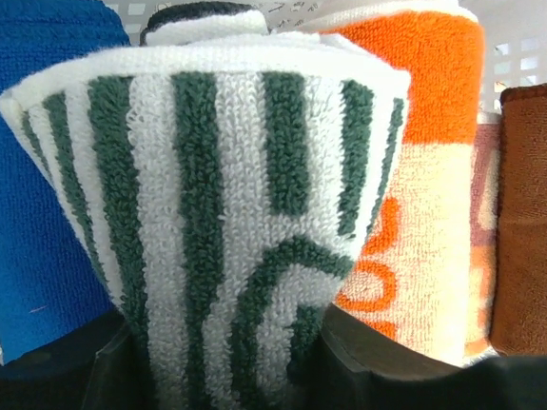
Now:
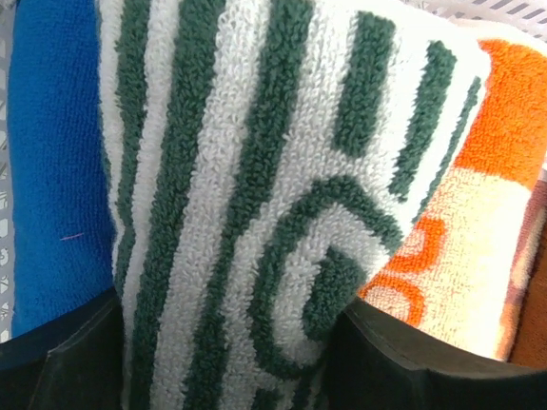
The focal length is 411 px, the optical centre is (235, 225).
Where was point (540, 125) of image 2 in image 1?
[465, 82]
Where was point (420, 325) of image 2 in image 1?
[397, 299]
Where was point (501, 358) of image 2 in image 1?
[486, 300]
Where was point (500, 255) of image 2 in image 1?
[456, 214]
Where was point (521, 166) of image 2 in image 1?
[456, 126]
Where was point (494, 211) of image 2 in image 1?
[440, 176]
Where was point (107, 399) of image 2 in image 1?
on the gripper
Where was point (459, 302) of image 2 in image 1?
[427, 269]
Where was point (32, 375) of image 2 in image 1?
on the gripper
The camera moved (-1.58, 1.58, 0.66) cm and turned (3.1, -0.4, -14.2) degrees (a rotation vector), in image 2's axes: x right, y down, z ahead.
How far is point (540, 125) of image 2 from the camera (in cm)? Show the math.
Match in image 1: (465, 82)
Lens distortion: small
Corrected for the turn = (465, 82) rotated by (-3.1, 0.4, 14.2) degrees = (491, 166)
Disparity in x = 491 - 540 = -49 px
Pixels from centre = 491 - 235 = 256 px
Depth = (focal length × move right - pixels from centre × move ahead) / disparity = (411 × (-1.58) - 256 × 0.66) / (-49) = (-649.38 - 168.96) / (-49) = -818.34 / (-49) = 16.7 cm
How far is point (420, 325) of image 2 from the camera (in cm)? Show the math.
Match in image 1: (397, 299)
Lens distortion: small
Corrected for the turn = (397, 299) rotated by (-3.1, 0.4, 14.2) degrees = (376, 361)
Disparity in x = 376 - 420 = -44 px
Pixels from centre = 376 - 235 = 141 px
Depth = (focal length × move right - pixels from centre × move ahead) / disparity = (411 × (-1.58) - 141 × 0.66) / (-44) = (-649.38 - 93.06) / (-44) = -742.44 / (-44) = 16.9 cm
